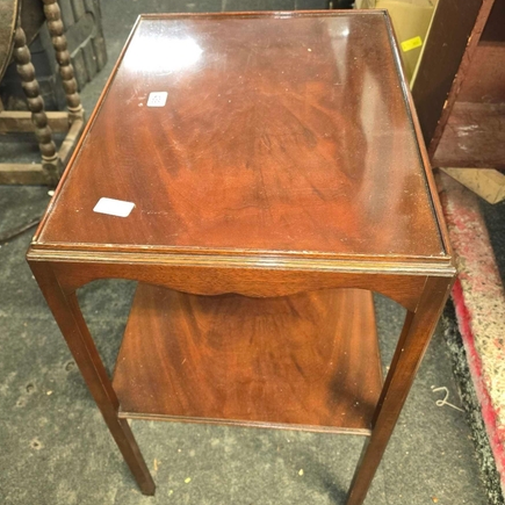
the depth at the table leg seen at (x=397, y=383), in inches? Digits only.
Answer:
38.0
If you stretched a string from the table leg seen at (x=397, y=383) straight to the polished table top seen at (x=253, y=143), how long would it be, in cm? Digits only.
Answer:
35.3
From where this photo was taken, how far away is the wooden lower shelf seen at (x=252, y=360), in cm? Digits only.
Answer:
119.6
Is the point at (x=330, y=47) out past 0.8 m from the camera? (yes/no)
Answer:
yes
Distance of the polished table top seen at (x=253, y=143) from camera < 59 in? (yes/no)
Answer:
yes
